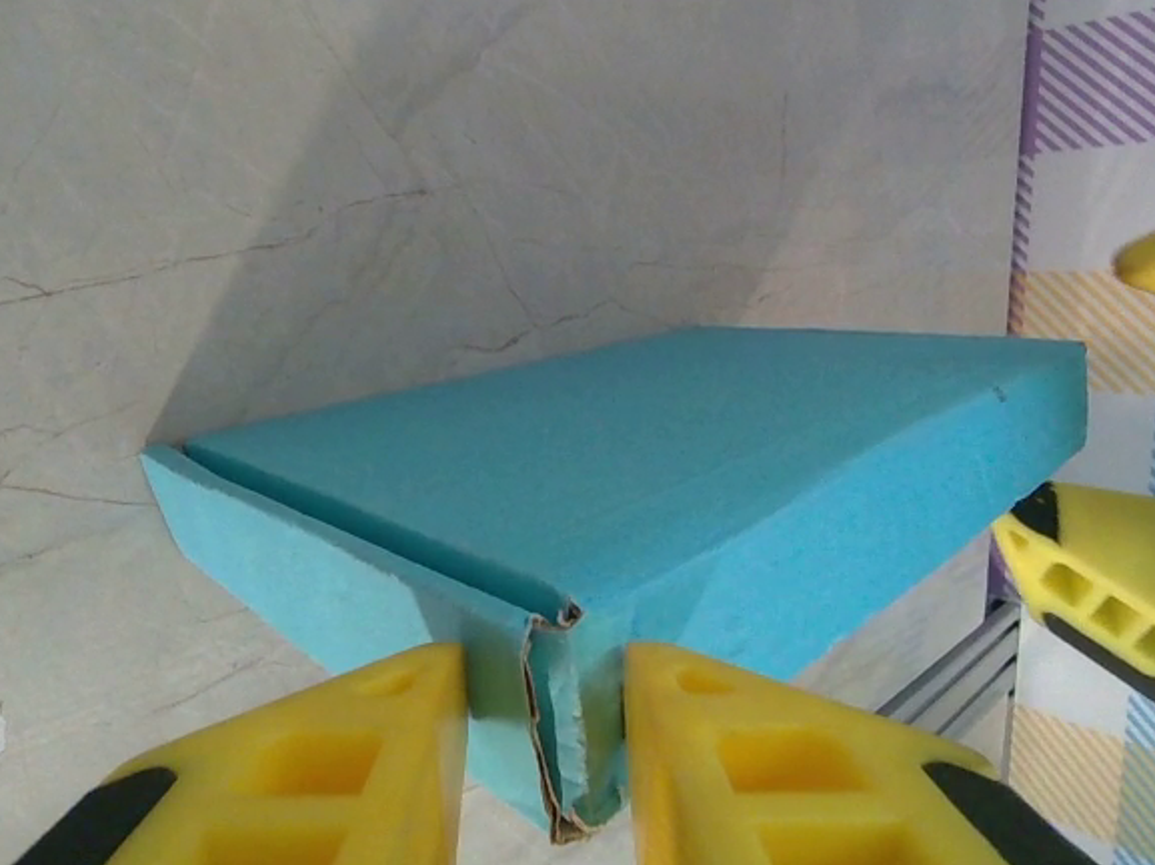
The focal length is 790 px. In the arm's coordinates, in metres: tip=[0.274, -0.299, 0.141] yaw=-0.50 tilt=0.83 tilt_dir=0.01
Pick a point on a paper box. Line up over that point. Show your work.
Paper box: pixel (729, 495)
Spot straight below the gripper: (543, 686)
Error right in the picture ≈ 0.040 m
Error up in the picture ≈ 0.016 m
Picture right, in the arm's axes = (cos(yaw), sin(yaw)) = (cos(-0.50), sin(-0.50)) = (0.878, -0.479)
Picture up, in the arm's axes = (-sin(yaw), cos(yaw)) = (0.479, 0.878)
Move = error right · picture right + error up · picture up = 0.040 · (0.878, -0.479) + 0.016 · (0.479, 0.878) = (0.043, -0.005) m
Target = tip + move = (0.274, -0.299) + (0.043, -0.005) = (0.317, -0.304) m
Length of the move = √(0.043² + (-0.005)²) = 0.043 m
Lined up to begin with (within 0.02 m)? 0.043 ≥ 0.02, so no
